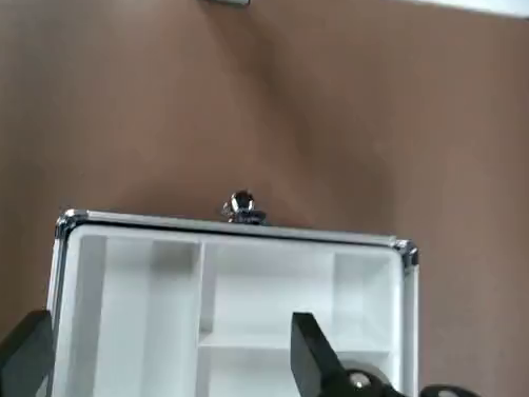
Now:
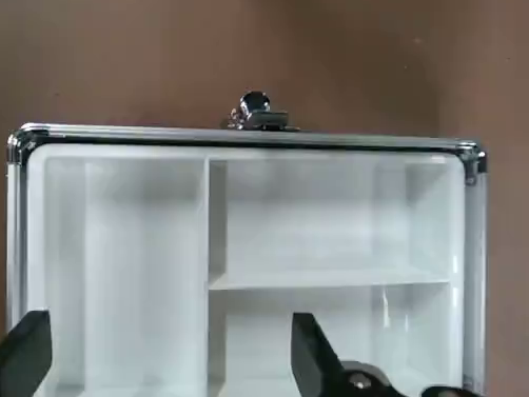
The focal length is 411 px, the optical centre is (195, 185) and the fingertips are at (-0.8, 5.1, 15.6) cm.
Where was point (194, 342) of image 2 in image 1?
[183, 390]
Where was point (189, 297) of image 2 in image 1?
[181, 352]
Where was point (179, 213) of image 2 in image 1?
[178, 283]
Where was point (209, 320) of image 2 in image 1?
[197, 372]
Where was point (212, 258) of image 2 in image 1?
[202, 321]
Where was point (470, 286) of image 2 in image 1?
[407, 357]
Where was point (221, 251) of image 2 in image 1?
[210, 315]
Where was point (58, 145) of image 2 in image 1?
[91, 226]
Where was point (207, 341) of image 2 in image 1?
[194, 390]
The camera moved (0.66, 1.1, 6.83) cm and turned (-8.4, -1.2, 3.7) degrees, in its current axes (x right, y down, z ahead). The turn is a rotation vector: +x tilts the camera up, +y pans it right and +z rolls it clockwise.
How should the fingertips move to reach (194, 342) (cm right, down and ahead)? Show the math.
In image 1: (183, 390)
Lens distortion: small, but there's too little parallax to triangulate reliably
Estimated depth ≈ 23.9 cm
Right of the camera = (x − centre x) × depth ÷ focal length = (194 − 195) × 23.9 ÷ 411 = -0.1 cm
Down from the camera = (y − centre y) × depth ÷ focal length = (342 − 185) × 23.9 ÷ 411 = 9.1 cm
Offset = (right, down, depth) − fingertips = (-0.1, 9.1, 23.9) − (-0.8, 5.1, 15.6) = (0.7, 4.0, 8.3) cm
Between the fingers? no
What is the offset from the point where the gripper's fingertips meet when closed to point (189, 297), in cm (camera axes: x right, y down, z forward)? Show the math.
In image 1: (181, 352)
Lens distortion: small, but there's too little parallax to triangulate reliably
Estimated depth ≈ 24.0 cm
Right of the camera = (x − centre x) × depth ÷ focal length = (189 − 195) × 24.0 ÷ 411 = -0.4 cm
Down from the camera = (y − centre y) × depth ÷ focal length = (297 − 185) × 24.0 ÷ 411 = 6.5 cm
Offset = (right, down, depth) − fingertips = (-0.4, 6.5, 24.0) − (-0.8, 5.1, 15.6) = (0.4, 1.4, 8.4) cm
Between the fingers? no
